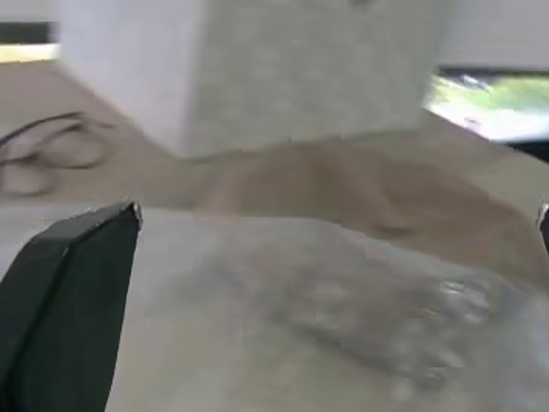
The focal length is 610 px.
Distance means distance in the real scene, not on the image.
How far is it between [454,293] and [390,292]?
0.038 m

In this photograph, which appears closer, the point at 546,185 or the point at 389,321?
the point at 389,321

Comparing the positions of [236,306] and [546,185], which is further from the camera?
[546,185]

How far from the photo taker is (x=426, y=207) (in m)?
0.395

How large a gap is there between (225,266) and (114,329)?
188mm

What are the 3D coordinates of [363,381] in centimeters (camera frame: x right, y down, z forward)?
(3.5, 6.9, 24.0)

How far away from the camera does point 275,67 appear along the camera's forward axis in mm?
404

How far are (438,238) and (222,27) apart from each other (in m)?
0.183

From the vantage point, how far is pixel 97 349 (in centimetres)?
8.3

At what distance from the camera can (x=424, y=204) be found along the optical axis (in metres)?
0.400

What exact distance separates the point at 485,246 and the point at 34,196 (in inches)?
10.08

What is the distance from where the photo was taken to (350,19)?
417 millimetres

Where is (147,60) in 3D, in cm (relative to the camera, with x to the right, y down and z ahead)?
(-8.4, -9.7, 40.7)

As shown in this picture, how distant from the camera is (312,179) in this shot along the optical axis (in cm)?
39.1

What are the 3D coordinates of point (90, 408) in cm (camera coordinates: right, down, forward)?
(-2.4, 2.6, 8.0)

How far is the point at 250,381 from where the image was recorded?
22.4 cm

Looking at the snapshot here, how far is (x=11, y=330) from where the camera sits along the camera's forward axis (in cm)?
6.5

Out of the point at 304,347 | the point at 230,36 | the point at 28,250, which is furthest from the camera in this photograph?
the point at 230,36

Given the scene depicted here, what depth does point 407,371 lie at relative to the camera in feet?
0.827

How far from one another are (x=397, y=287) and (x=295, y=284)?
5.5 cm

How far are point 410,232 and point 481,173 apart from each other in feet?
0.483

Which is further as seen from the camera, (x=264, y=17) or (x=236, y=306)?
(x=264, y=17)

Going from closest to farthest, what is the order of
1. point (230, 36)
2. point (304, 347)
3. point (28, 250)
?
point (28, 250) → point (304, 347) → point (230, 36)
